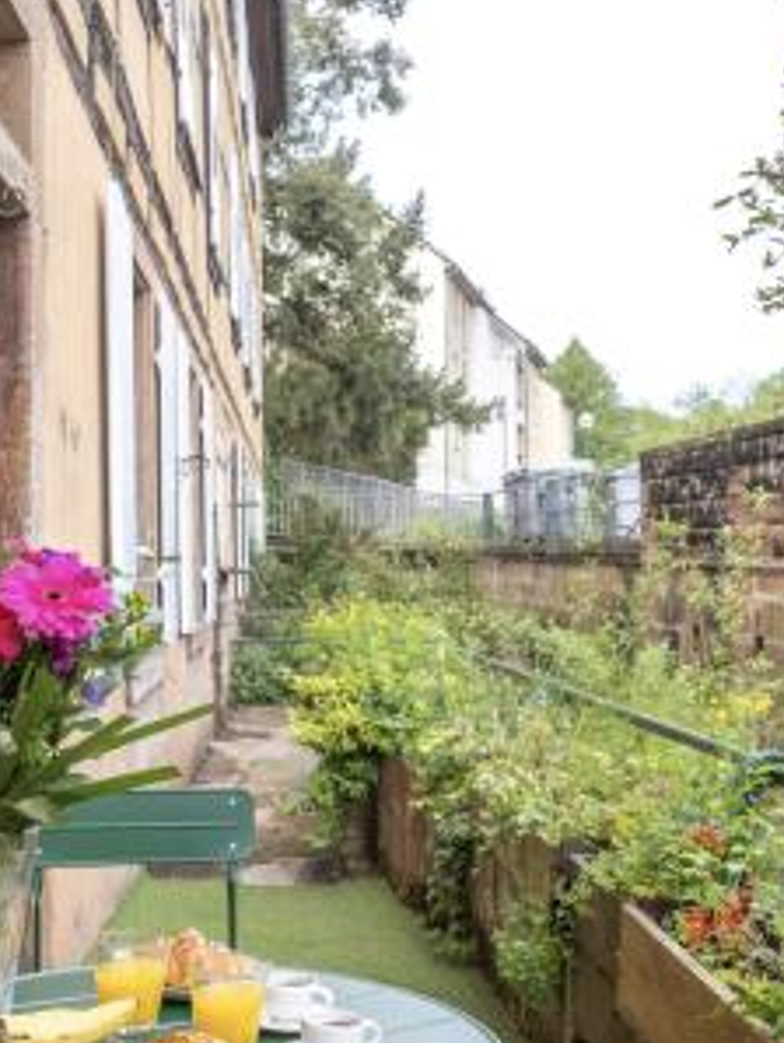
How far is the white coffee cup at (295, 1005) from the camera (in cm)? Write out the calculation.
Edge pixels: (264, 1003), (334, 1003)
True span ~ 10.1 cm
Span in the image = 334 - 264 = 70 px
Focal length ~ 1630 px
Distance from the camera = focal length * true span / span in the image = 1630 * 10.1 / 70 = 235.2 cm
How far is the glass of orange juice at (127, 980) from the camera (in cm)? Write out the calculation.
Edge pixels: (135, 935), (136, 1029)
True span ~ 13.3 cm
Span in the image = sqrt((136 - 135)**2 + (1029 - 935)**2) = 94 px
Distance from the camera = focal length * true span / span in the image = 1630 * 13.3 / 94 = 230.6 cm
